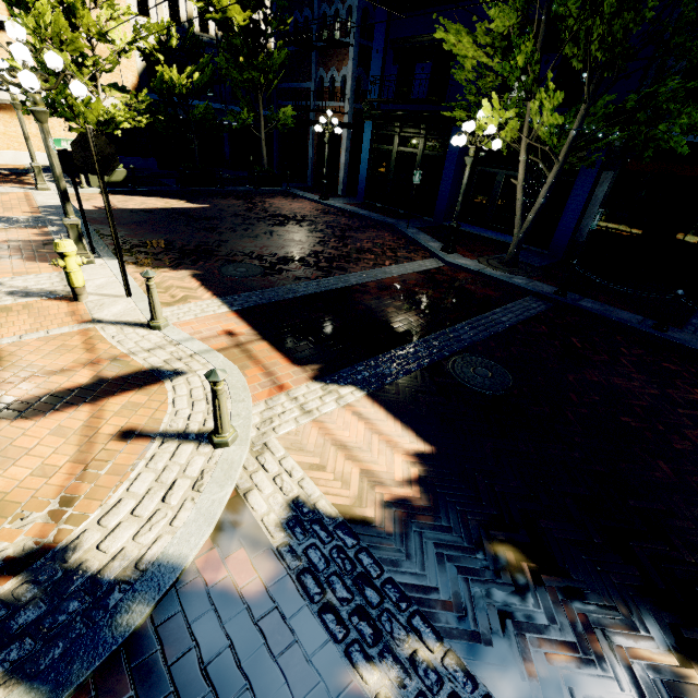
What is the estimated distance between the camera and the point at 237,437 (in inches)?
144

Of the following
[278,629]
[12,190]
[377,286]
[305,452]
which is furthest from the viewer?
[12,190]

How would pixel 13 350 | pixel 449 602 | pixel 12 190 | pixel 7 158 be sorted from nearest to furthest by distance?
1. pixel 449 602
2. pixel 13 350
3. pixel 12 190
4. pixel 7 158

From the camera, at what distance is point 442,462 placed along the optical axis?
3.74 m

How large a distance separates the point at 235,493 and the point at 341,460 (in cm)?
108

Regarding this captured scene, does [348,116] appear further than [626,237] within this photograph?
Yes

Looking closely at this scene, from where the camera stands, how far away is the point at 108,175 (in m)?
5.10

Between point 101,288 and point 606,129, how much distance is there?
12.0m

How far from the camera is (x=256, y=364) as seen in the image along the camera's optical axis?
4922mm

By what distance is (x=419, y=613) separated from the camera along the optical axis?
251cm

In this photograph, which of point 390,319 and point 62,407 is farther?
point 390,319

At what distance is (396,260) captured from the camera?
10.1 m

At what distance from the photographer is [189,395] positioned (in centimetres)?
419

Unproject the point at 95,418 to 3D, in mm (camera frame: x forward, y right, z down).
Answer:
(3756, -2729, 745)

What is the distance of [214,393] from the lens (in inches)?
129

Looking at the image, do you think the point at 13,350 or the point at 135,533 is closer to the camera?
the point at 135,533

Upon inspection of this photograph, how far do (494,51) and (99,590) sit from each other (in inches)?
449

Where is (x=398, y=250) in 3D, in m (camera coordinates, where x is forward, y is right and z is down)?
(11.05, 1.57, -3.12)

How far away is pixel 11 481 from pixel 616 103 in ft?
48.5

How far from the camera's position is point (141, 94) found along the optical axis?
14.0 meters

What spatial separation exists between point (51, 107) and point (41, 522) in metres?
15.7

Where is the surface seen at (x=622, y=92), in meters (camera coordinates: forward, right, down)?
(9.62, 7.53, -7.08)

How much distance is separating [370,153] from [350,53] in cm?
454
